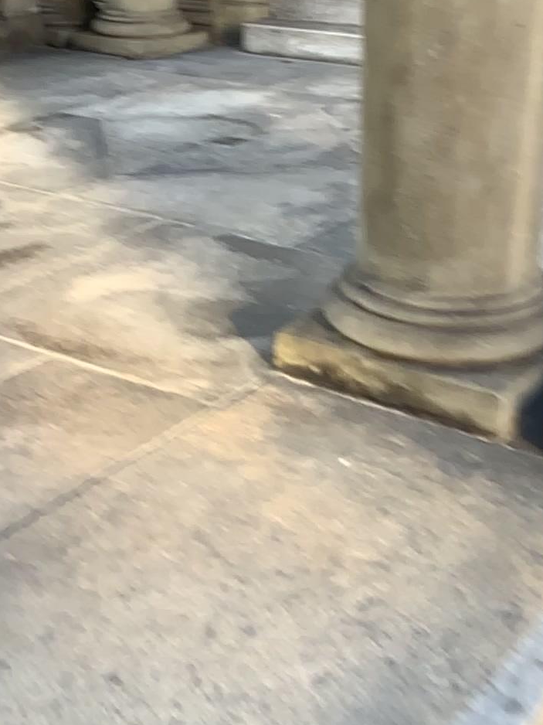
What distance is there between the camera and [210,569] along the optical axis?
2.14 m

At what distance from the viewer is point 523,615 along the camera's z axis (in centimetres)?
203

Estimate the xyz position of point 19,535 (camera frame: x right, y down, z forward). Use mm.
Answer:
(-451, 305, 2220)

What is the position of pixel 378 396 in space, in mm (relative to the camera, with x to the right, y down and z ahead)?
(236, 71, 2732)

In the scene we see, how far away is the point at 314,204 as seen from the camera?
404cm

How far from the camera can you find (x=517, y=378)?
2646 millimetres

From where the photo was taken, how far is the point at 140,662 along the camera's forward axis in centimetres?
191

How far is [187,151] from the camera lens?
4604 mm

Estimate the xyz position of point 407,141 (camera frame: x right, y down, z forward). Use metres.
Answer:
(0.28, -0.46, 2.53)

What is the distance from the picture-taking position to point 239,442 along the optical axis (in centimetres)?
257

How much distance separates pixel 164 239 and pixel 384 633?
198 cm

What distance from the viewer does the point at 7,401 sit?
8.94 ft

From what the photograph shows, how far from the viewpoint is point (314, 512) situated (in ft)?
7.63
